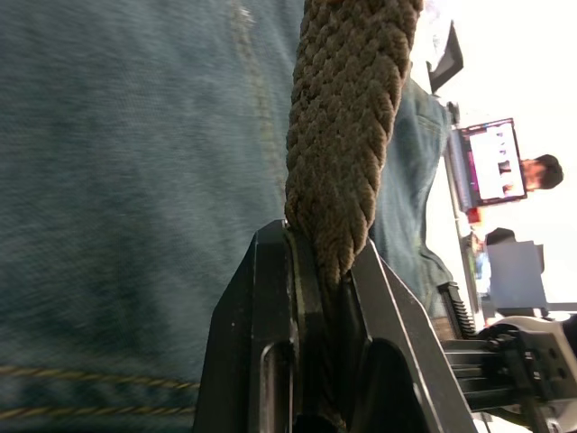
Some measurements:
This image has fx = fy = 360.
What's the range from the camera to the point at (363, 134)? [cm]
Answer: The camera is 6.4 cm from the point at (363, 134).
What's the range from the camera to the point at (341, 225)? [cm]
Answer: The camera is 6.4 cm from the point at (341, 225).
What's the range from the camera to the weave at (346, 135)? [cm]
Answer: The camera is 6.6 cm from the weave at (346, 135).
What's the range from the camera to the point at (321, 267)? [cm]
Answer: The camera is 6.6 cm from the point at (321, 267).
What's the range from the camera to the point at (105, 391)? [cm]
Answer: The camera is 8.4 cm from the point at (105, 391).
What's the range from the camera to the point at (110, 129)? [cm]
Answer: The camera is 9.5 cm from the point at (110, 129).
